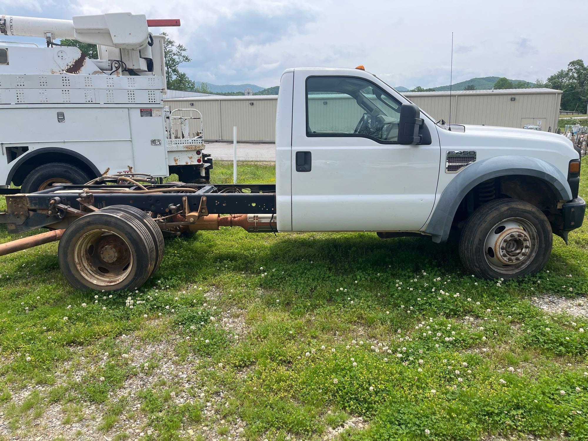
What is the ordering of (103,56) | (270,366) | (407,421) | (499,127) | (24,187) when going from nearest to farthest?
(407,421) → (270,366) → (499,127) → (24,187) → (103,56)

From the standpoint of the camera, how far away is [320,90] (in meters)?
4.72

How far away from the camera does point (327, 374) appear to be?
3.31m

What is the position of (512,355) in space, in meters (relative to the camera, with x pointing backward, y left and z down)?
(-3.56, -1.78, 1.10)

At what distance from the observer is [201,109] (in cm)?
3183

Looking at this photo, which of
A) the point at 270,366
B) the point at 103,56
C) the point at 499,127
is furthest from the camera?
the point at 103,56

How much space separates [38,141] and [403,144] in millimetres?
6082

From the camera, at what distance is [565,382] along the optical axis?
317 cm

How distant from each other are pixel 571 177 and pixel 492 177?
43.7 inches

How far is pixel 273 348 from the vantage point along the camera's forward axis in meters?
3.69

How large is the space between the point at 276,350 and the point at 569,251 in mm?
4537

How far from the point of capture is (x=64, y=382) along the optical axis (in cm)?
336

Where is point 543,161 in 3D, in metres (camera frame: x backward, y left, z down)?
(-4.80, -2.74, -0.65)

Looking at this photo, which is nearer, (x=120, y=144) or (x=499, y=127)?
(x=499, y=127)

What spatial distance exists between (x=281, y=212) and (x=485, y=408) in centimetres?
280

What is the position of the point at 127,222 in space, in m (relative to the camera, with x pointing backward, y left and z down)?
(-4.70, 1.79, 0.02)

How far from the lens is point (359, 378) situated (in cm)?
324

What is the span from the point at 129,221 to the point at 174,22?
5179 millimetres

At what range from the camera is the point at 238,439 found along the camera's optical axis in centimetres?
279

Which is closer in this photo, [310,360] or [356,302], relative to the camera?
[310,360]

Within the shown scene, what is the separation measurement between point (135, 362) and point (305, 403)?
151 centimetres

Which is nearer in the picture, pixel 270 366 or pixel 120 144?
pixel 270 366

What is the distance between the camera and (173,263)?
578 centimetres
